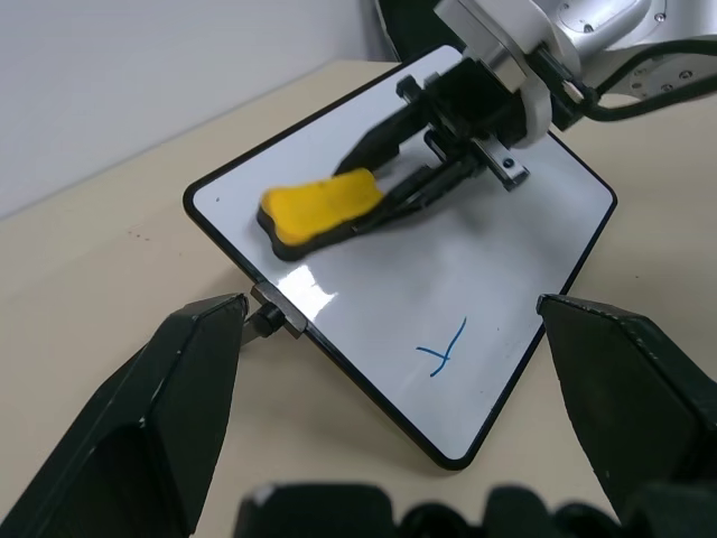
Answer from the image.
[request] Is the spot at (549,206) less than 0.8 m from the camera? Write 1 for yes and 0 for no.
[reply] 1
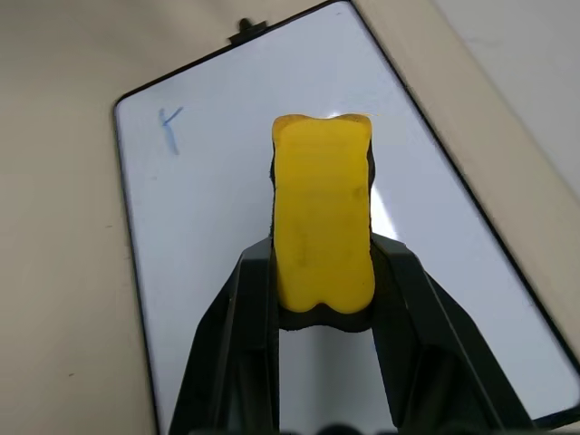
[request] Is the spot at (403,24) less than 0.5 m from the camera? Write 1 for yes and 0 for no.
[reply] 1
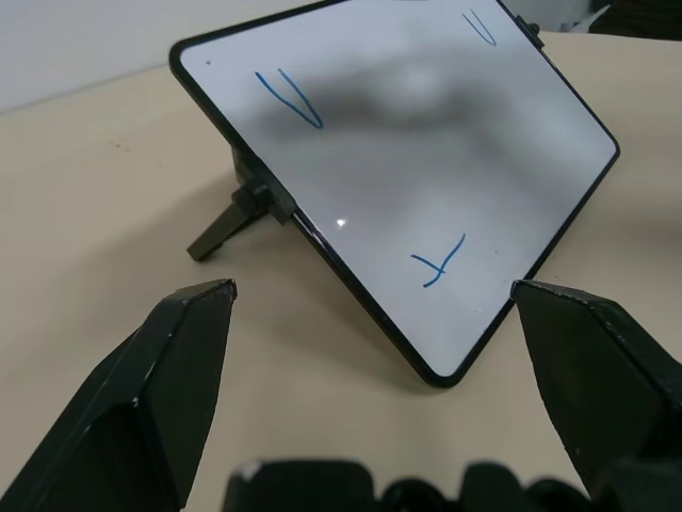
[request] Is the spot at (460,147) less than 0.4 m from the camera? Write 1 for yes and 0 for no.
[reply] 1
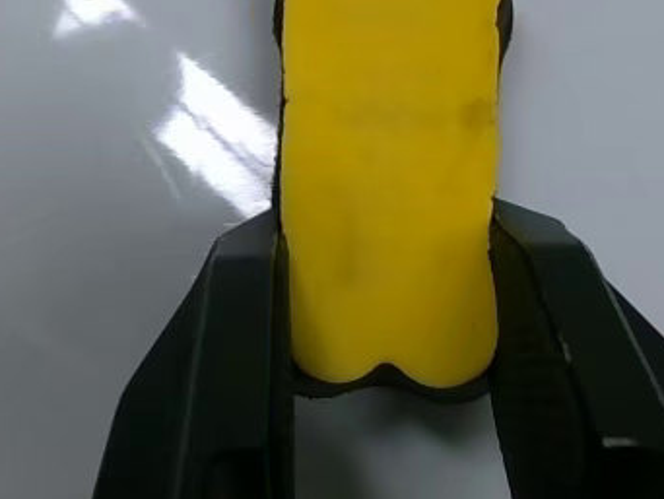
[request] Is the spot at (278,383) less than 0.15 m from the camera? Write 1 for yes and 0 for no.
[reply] 1
